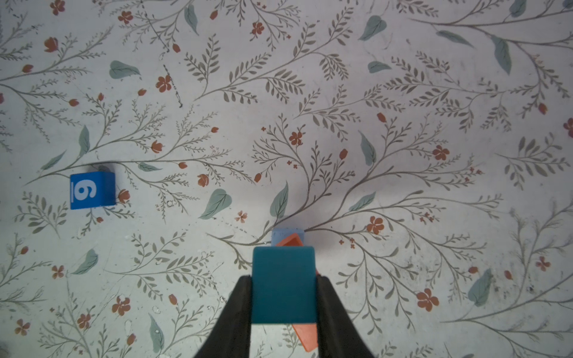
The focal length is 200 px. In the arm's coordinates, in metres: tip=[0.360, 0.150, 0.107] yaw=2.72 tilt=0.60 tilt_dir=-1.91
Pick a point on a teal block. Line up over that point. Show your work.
Teal block: pixel (283, 279)
Spot straight below the gripper: (282, 288)
Error right in the picture ≈ 0.001 m
Error up in the picture ≈ 0.007 m
Picture right, in the arm's axes = (cos(yaw), sin(yaw)) = (cos(2.72), sin(2.72)) = (-0.912, 0.409)
Picture up, in the arm's axes = (-sin(yaw), cos(yaw)) = (-0.409, -0.912)
Move = error right * picture right + error up * picture up = 0.001 * (-0.912, 0.409) + 0.007 * (-0.409, -0.912) = (-0.004, -0.006) m
Goal = tip + move = (0.360, 0.150) + (-0.004, -0.006) = (0.356, 0.144) m
Length of the move = sqrt((-0.004)^2 + (-0.006)^2) = 0.007 m
Lined up to begin with (within 0.02 m)? 0.007 < 0.02, so yes
